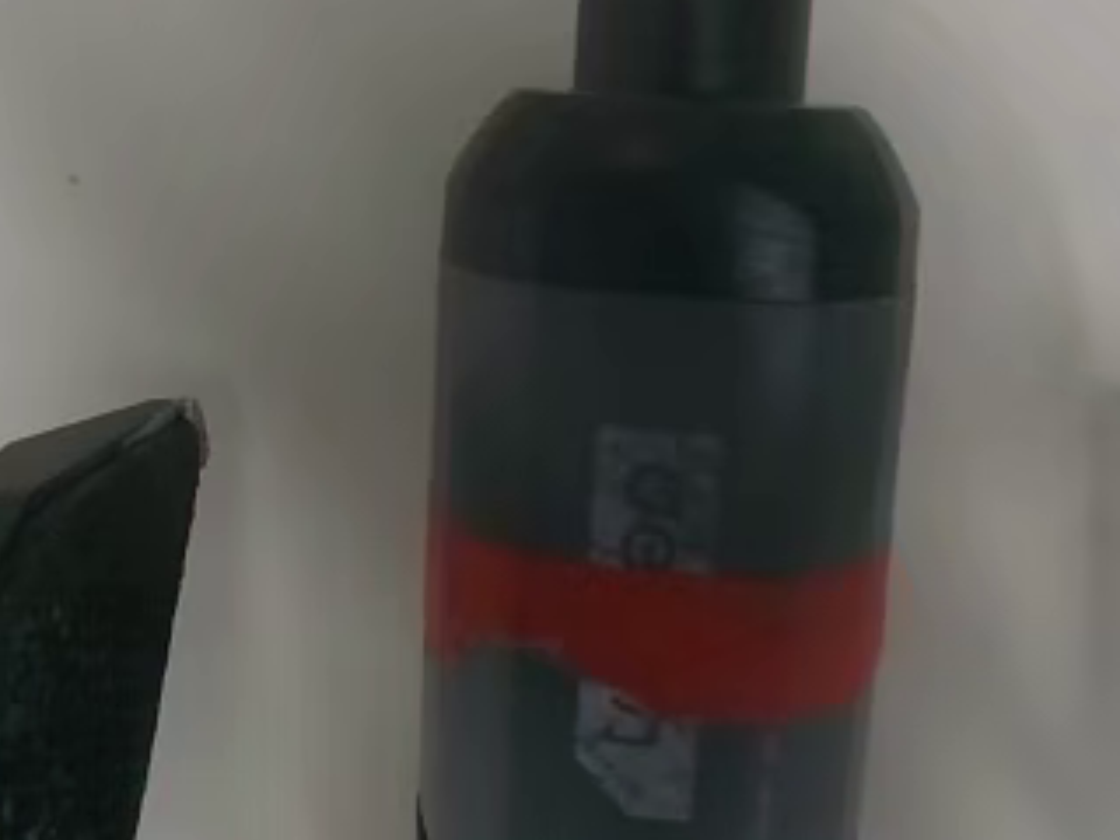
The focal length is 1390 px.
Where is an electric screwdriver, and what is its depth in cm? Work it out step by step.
Position in the image: (663, 624)
Opposite edges: (437, 422), (895, 443)
Apparent span = √((895 − 437)² + (443 − 422)²) = 458 px
True span ≈ 3.0 cm
Depth = focal length × true span / apparent span = 1390 × 3.0 / 458 = 9.1 cm
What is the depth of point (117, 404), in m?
0.119
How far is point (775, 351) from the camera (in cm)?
8.3
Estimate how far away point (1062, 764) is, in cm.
11.6
